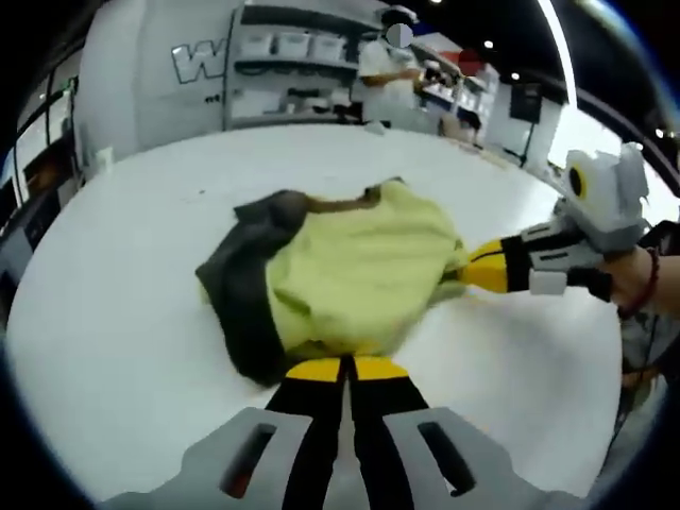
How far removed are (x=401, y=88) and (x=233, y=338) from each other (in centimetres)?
147.8

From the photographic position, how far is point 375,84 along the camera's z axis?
3.472ft

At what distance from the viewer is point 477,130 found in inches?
83.64

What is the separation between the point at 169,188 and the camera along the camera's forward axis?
28.3cm

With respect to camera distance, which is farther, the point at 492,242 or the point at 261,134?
the point at 261,134

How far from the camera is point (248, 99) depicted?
1535mm

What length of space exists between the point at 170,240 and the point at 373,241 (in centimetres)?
21.1

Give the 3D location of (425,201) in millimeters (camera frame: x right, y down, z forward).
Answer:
(81, -54, 213)

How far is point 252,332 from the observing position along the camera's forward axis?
10.2cm

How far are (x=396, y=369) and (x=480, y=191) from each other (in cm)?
50.0

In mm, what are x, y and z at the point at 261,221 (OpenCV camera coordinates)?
(-72, -28, 184)

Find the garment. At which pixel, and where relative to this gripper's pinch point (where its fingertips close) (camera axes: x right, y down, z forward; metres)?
(351, 272), offset (0.007, -0.039, 0.024)

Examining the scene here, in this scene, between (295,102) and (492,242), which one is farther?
(295,102)

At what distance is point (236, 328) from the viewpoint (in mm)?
102

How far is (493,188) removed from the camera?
500 millimetres

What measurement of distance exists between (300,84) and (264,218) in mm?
2689

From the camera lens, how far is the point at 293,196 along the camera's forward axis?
22.7 cm

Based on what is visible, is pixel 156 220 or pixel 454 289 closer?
pixel 454 289
